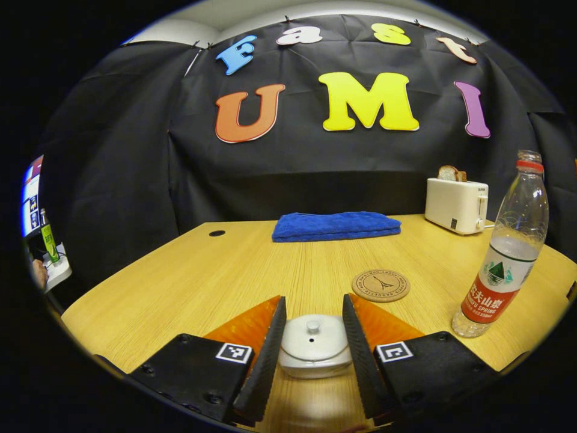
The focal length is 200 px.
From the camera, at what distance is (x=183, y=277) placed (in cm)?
31.0

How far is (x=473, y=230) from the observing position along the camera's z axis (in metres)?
0.312

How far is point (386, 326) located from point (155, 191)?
889mm

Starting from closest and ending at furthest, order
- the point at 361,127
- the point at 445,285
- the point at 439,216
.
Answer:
the point at 445,285, the point at 439,216, the point at 361,127

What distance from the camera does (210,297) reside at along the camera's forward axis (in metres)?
0.249

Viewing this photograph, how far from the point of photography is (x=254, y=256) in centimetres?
39.4

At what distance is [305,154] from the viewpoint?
1.936 ft

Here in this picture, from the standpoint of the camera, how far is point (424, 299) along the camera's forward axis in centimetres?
18.4

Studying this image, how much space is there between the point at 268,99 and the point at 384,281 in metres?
0.752

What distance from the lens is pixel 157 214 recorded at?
69.2cm

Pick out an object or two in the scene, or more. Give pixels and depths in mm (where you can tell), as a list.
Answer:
- clear water bottle (503, 252)
- small white teapot (315, 347): 77 mm
- wooden table (198, 276): 315 mm
- folded blue towel (335, 225): 458 mm
- white toaster (456, 204): 336 mm
- round cork coaster (381, 285): 236 mm

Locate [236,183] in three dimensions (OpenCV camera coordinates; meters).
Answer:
(-0.191, -0.133, 0.671)

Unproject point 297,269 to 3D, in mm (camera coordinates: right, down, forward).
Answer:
(15, 106, 324)

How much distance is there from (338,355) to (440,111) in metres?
0.794

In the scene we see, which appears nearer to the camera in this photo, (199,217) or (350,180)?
(350,180)

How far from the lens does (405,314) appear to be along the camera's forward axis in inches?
6.66

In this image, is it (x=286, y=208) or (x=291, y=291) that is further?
(x=286, y=208)

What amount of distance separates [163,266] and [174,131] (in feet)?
2.282
